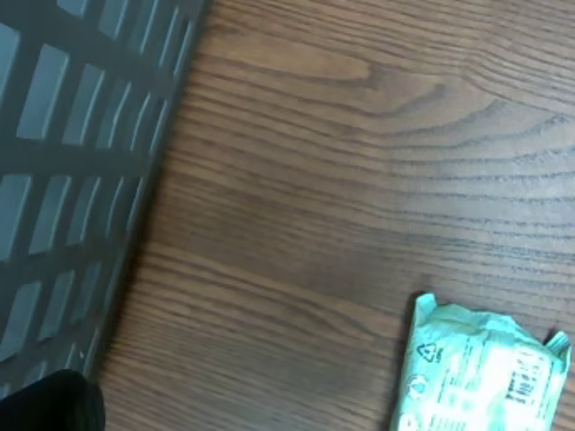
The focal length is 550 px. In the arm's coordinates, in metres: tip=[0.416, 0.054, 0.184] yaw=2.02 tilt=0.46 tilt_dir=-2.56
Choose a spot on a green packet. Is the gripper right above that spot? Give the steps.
Green packet: pixel (482, 375)
Where the gripper would land: (374, 276)
Offset right in the picture ≈ 0.053 m
Offset up in the picture ≈ -0.043 m
Picture right, in the arm's axes = (cos(yaw), sin(yaw)) = (cos(2.02), sin(2.02)) = (-0.434, 0.901)
Picture up, in the arm's axes = (-sin(yaw), cos(yaw)) = (-0.901, -0.434)
Move = offset right × picture right + offset up × picture up = 0.053 × (-0.434, 0.901) + (-0.043) × (-0.901, -0.434) = (0.016, 0.066) m
Goal = tip + move = (0.416, 0.054) + (0.016, 0.066) = (0.432, 0.120) m
Distance to move = √(0.016² + 0.066²) = 0.068 m
Lined up (within 0.02 m)? 0.068 ≥ 0.02, so no
